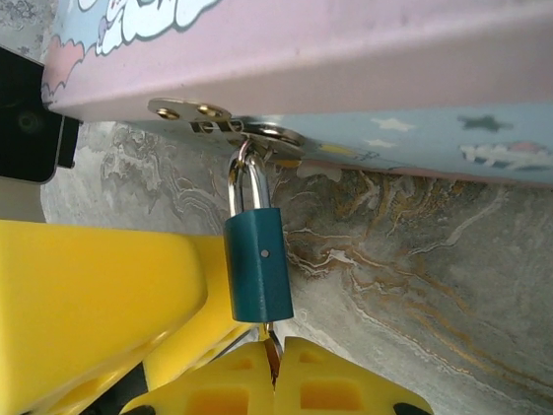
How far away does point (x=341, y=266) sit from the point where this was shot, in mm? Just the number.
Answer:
132
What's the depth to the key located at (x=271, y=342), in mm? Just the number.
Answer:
88
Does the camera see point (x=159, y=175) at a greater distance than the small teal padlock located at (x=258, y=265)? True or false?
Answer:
True.
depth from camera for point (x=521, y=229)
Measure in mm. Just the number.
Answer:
95
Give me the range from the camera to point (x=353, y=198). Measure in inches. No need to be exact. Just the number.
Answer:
5
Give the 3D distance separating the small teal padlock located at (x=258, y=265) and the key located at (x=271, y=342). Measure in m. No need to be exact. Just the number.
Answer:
0.02
